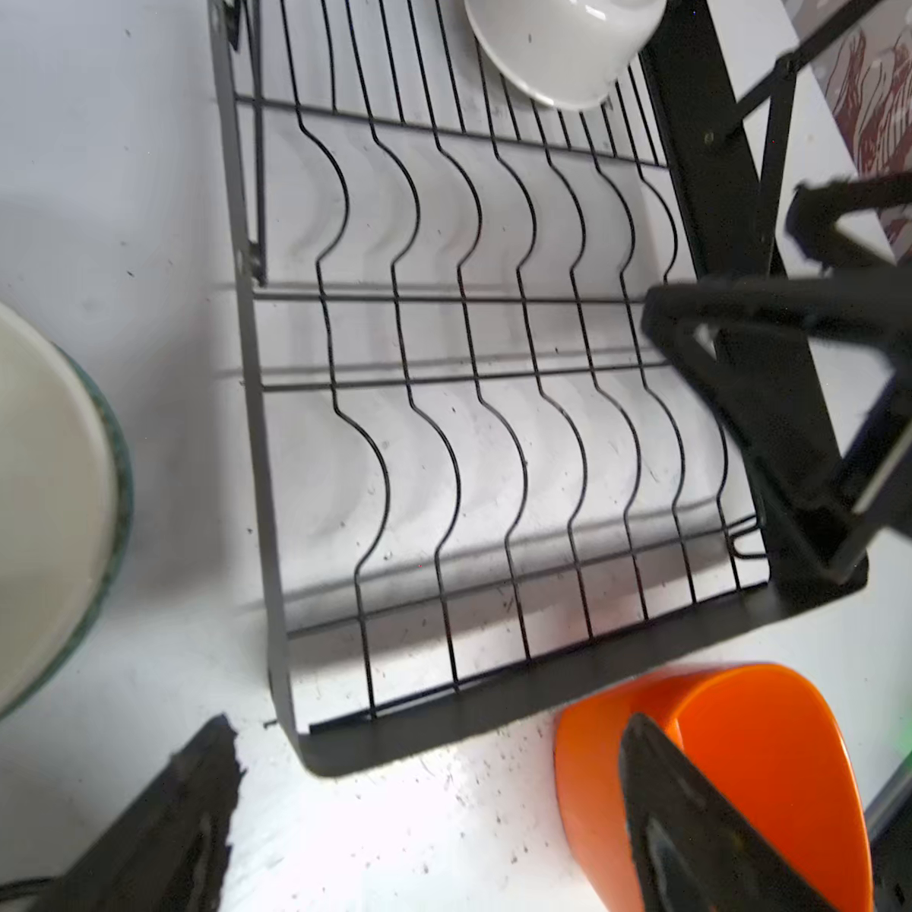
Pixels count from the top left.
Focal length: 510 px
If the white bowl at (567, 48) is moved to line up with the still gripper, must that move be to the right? no
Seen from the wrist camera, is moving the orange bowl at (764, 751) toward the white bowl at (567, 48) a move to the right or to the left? left
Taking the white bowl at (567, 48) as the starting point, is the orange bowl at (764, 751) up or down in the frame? down
